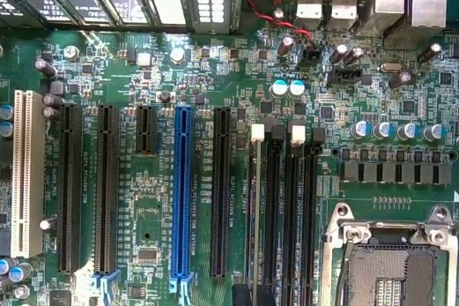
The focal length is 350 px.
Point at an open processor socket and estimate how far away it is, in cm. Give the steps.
Pixel: (393, 292)
Edges: (320, 280), (457, 282)
Apparent size = √((457 - 320)² + (282 - 280)²) = 137 px
Real size ≈ 7.7 cm
Distance from the camera = focal length · real size / apparent size = 350 · 7.7 / 137 = 19.7 cm
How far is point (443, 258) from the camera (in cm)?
19.2
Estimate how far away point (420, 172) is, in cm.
18.6
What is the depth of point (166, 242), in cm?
19.1
